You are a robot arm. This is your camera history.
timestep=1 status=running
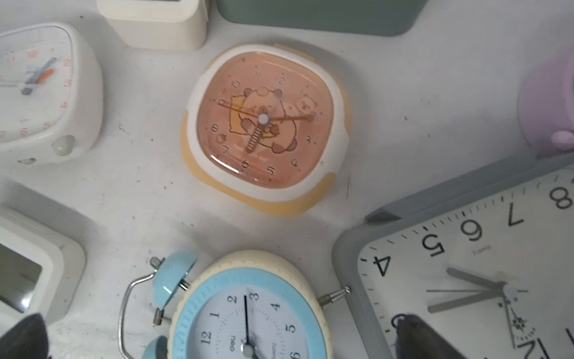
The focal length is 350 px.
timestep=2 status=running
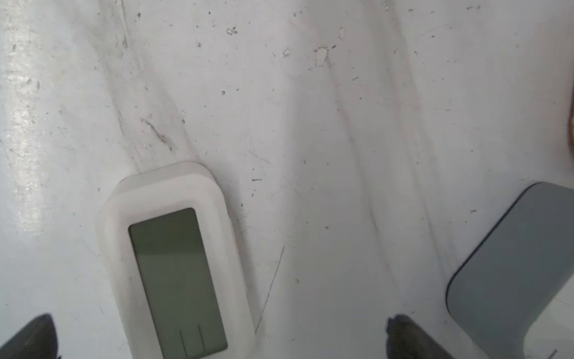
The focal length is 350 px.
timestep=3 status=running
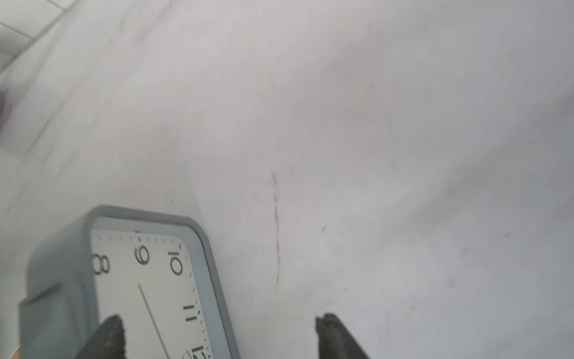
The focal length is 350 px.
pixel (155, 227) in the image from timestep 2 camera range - 13.6 cm
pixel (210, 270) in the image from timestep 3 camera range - 21.8 cm
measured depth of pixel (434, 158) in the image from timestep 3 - 18.2 cm
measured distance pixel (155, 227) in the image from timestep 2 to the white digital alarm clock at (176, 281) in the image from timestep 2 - 2.4 cm
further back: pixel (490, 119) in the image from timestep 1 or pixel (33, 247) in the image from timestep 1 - Pixel (490, 119) in the image from timestep 1
